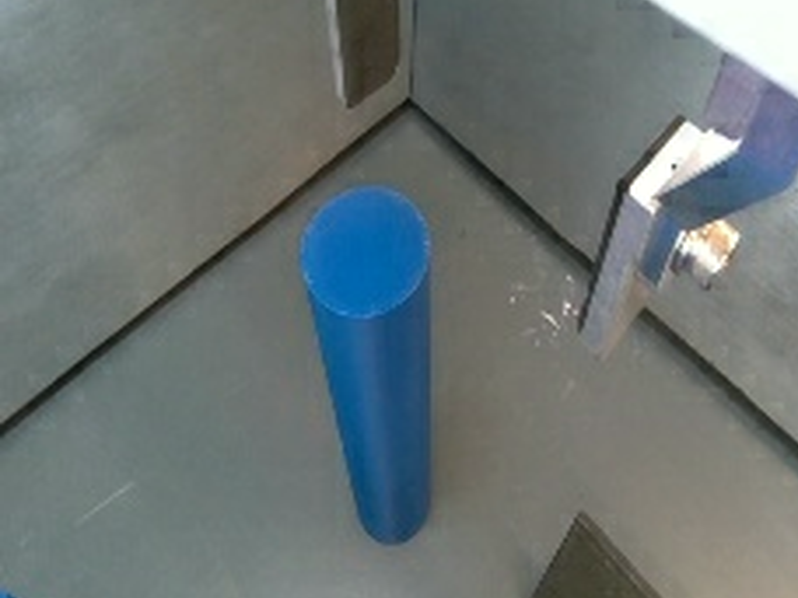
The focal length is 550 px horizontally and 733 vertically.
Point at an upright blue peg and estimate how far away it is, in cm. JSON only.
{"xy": [376, 372], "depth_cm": 17.4}
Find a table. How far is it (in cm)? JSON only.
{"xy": [176, 512], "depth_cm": 28.5}
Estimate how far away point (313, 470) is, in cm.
29.7
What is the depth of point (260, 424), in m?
0.31
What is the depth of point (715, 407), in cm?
31.6
